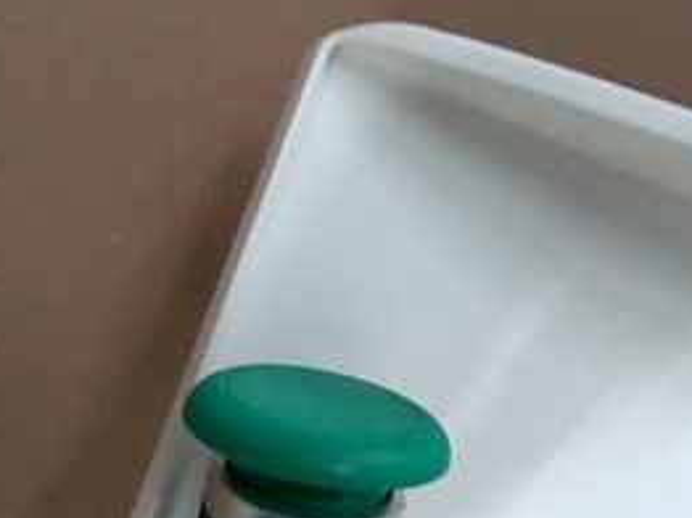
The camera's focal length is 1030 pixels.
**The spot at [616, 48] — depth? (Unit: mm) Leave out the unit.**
272

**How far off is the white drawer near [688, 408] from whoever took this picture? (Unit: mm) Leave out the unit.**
203

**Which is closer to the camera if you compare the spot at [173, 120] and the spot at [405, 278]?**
spot at [405, 278]

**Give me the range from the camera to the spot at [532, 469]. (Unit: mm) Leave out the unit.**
197

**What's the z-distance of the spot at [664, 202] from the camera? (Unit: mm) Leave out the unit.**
180

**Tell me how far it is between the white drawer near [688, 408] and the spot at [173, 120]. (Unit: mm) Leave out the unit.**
135

